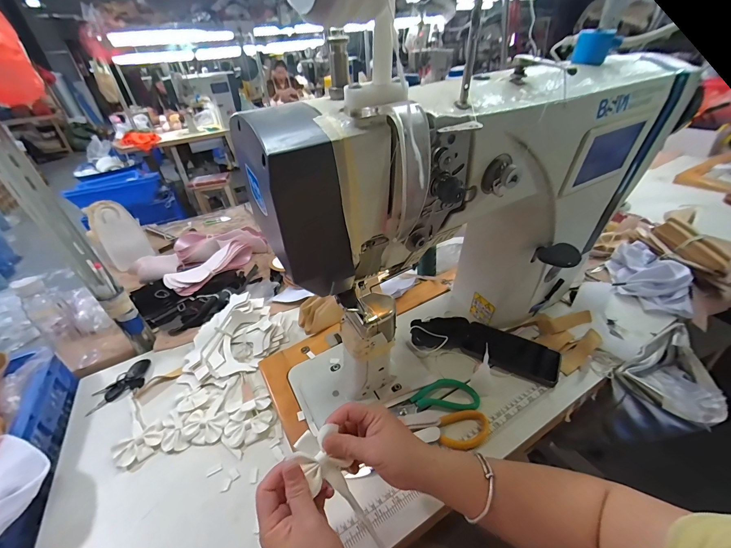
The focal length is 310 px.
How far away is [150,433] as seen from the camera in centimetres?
47.9

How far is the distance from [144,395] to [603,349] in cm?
79.9

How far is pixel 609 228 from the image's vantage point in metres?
0.780

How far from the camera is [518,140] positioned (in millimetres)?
296

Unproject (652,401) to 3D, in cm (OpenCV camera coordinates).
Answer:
(44.0, 19.5, 47.7)

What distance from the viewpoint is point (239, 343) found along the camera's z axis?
24.80 inches

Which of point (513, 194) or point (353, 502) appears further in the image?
point (513, 194)

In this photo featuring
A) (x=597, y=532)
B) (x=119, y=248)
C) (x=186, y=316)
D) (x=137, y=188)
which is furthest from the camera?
(x=137, y=188)

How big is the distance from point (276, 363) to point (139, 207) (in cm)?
224.6

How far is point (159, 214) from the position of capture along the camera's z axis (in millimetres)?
2257

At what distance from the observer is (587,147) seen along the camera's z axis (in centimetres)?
34.5

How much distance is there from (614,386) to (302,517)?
20.27 inches

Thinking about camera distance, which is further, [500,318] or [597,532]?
[500,318]

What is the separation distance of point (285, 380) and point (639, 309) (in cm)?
66.9

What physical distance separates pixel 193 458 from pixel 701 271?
97.6 cm

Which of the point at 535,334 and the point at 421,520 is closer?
the point at 421,520

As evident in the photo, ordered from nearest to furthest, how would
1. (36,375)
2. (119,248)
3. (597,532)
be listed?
(597,532) < (36,375) < (119,248)

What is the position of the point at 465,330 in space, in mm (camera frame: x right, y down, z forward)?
(181, 103, 564)

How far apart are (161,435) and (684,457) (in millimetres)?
1520

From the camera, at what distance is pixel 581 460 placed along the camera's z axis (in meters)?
0.925

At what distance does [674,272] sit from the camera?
1.945 feet

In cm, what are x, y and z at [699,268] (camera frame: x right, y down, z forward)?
(66.6, -1.1, 62.1)

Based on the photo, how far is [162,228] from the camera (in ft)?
3.777
